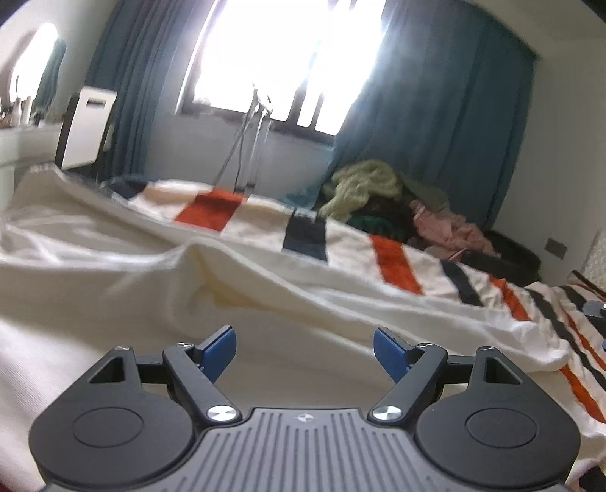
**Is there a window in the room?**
Yes, there is a window in the back wall.

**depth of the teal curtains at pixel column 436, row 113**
158 centimetres

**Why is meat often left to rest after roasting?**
Resting helps the meat keep its juices when it is cut.

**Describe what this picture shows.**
A two-fingered gripper faces a bed with white fabric and a striped cover, with a pile of clothes, curtains and a bright window behind it.

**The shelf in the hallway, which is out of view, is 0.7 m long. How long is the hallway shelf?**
0.7 m

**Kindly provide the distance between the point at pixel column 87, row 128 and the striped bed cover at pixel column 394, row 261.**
137 centimetres

